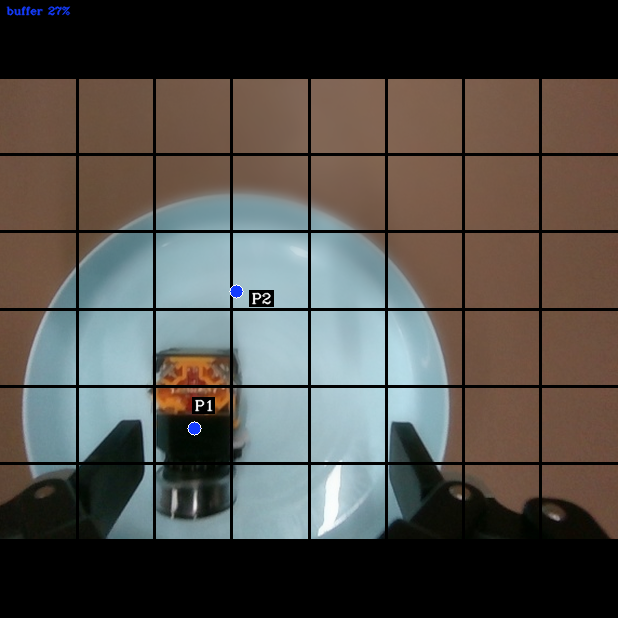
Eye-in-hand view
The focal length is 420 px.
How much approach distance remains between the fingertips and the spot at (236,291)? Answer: 4.0 centimeters.
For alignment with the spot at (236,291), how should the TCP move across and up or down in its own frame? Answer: You'd go 1.7 centimeters left and 5.6 centimeters up.
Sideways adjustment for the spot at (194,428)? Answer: Around 2.9 centimeters left.
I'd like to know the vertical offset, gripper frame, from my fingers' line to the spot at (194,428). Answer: Shift 0.5 centimeters up to line up.
